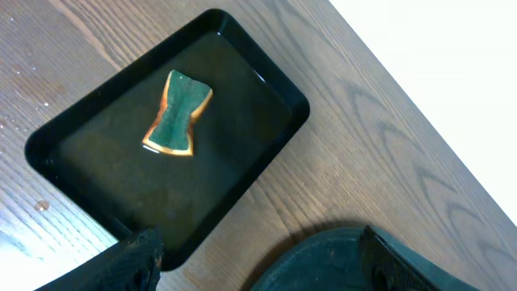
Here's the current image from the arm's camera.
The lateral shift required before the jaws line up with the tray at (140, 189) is 13.5 cm to the left.
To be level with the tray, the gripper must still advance 17.1 cm.
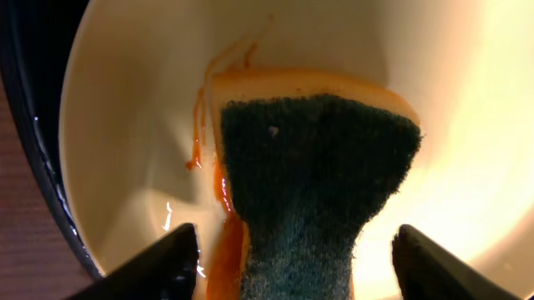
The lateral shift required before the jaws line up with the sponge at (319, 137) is 0.6 cm to the right.
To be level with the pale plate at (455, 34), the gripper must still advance 3.1 cm.
